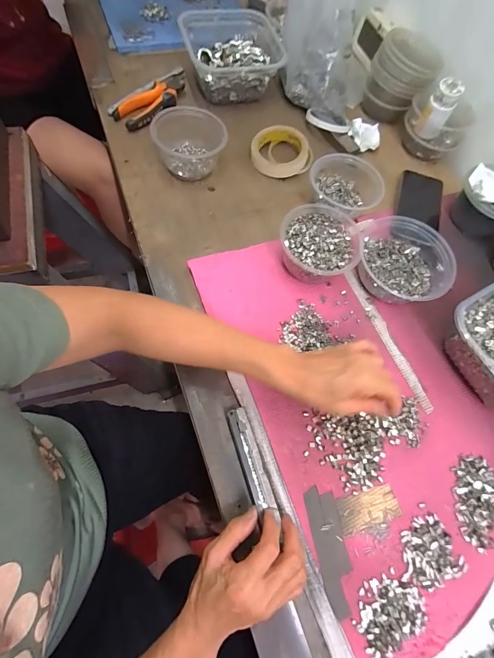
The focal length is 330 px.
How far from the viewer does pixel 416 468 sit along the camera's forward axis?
40.4 centimetres

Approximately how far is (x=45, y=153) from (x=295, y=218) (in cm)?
56.3

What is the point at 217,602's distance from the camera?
0.972 ft

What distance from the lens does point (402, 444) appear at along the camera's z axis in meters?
0.411

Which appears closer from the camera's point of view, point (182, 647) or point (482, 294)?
point (182, 647)

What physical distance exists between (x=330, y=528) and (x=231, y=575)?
5.03 inches

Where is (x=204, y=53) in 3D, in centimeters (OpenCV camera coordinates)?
(-7.5, -48.5, 57.6)

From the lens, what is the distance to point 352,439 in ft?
1.317

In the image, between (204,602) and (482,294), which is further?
(482,294)

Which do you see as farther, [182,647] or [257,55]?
[257,55]

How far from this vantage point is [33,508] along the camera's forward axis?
0.269 metres

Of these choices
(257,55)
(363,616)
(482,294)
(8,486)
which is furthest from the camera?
(257,55)

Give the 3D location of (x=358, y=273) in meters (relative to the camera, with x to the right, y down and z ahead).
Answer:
(0.170, -0.084, 0.500)

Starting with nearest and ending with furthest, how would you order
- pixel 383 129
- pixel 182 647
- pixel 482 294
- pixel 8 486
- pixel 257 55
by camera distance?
1. pixel 8 486
2. pixel 182 647
3. pixel 482 294
4. pixel 257 55
5. pixel 383 129

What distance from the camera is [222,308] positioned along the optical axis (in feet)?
1.503

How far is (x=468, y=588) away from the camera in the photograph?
0.359 metres

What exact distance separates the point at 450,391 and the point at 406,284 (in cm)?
15.8

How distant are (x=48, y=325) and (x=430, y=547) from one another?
17.85 inches

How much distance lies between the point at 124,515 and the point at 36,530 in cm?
30.5

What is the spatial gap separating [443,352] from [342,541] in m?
0.286

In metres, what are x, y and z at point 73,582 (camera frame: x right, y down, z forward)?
(-0.205, 0.300, 0.387)

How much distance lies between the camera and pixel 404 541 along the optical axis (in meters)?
0.368

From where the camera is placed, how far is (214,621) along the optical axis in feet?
0.989
